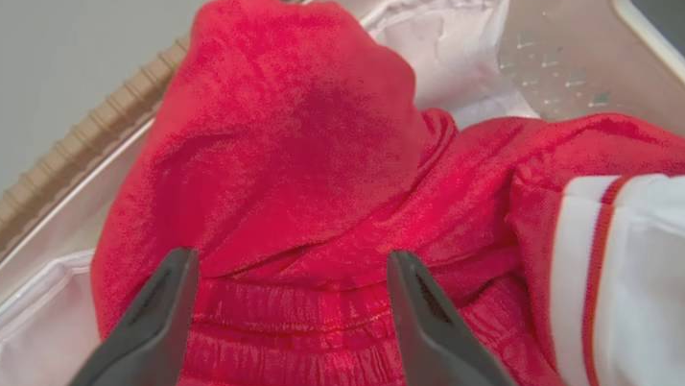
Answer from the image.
[request] What's the range from the camera to the oval basket at [2, 219] in centimeters?
[reply] about 11.9 centimetres
[request] which is nearer, the spot at [16, 78] or the spot at [429, 189]
[reply] the spot at [429, 189]
[request] I need to know if the spot at [474, 357] is closer than 5 centimetres to the camera. Yes or no?
[reply] no
[request] Out of the spot at [225, 75] and the spot at [367, 153], which one is the farther away?
[reply] the spot at [367, 153]
[request] How far is the spot at [580, 290] from where the picture was taken in centimeters?
[reply] about 15.0 centimetres
[request] What's the distance from my viewpoint to the spot at [540, 225] in centimeters?
[reply] about 15.7 centimetres
[request] What's the length of the vector from the oval basket at [2, 219] to the spot at [225, 75] in centimeters?
[reply] about 7.5 centimetres
